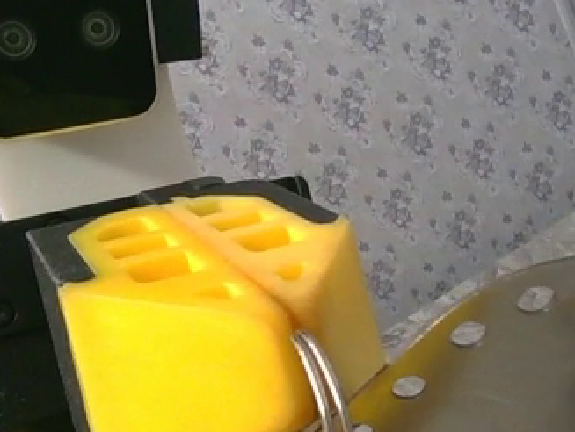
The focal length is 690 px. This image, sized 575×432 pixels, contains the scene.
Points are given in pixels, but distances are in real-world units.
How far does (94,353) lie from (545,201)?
0.83m

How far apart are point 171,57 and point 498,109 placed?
2.332ft

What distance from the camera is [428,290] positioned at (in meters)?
0.83

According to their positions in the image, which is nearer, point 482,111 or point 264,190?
point 264,190

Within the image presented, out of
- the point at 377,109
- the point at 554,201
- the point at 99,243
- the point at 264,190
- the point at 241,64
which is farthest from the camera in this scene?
the point at 554,201

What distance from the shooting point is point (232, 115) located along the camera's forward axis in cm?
73.6

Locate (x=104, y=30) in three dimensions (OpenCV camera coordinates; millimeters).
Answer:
(-41, -41, 152)

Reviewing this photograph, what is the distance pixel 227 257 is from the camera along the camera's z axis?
106mm

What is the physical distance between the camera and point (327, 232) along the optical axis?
114 mm

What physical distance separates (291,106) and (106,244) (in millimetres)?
647

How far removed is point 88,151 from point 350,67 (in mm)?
632

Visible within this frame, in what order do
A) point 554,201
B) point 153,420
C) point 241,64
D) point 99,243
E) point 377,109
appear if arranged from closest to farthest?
point 153,420, point 99,243, point 241,64, point 377,109, point 554,201

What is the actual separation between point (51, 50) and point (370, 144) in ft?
2.14

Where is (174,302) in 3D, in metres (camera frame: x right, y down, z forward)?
(-0.015, 0.012, 0.091)

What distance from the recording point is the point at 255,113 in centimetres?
74.3

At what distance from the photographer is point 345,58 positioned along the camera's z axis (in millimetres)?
760

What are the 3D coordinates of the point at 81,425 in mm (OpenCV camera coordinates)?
(-33, 34, 109)

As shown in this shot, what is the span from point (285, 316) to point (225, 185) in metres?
0.07

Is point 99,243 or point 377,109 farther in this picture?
point 377,109

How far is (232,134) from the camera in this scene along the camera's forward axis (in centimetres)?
73.9

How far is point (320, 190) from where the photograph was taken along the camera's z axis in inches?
30.51

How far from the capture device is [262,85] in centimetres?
74.0
